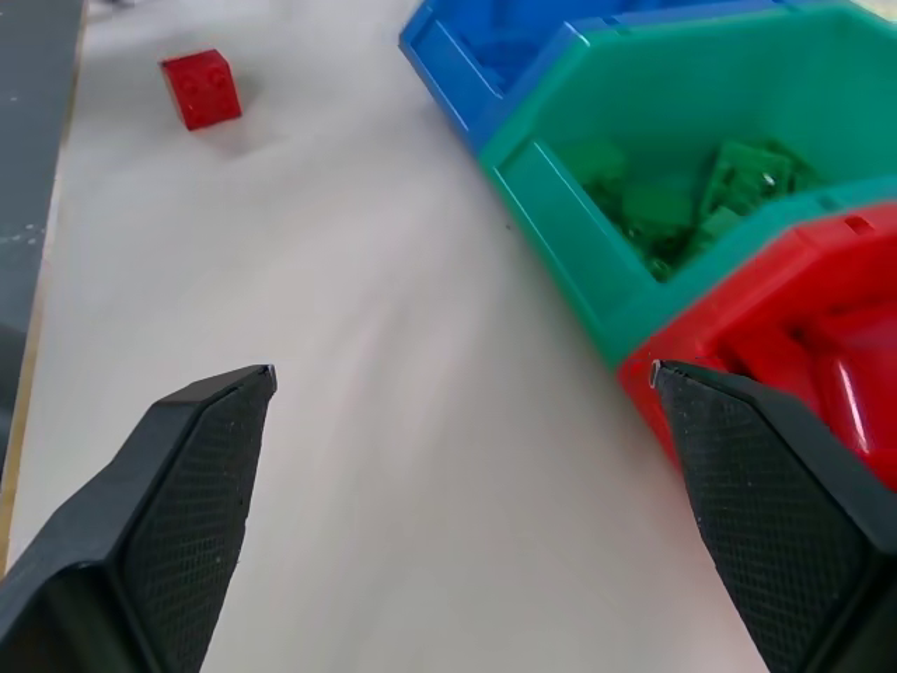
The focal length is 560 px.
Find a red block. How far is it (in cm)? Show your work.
Pixel: (201, 80)
Opposite edges: (174, 97), (234, 79)
Apparent size = √((234 − 174)² + (97 − 79)²) = 63 px
Real size ≈ 3.2 cm
Depth = focal length × real size / apparent size = 560 × 3.2 / 63 = 28.4 cm
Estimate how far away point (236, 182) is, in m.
0.285
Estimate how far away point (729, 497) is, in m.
0.078
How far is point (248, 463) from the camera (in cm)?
8.8
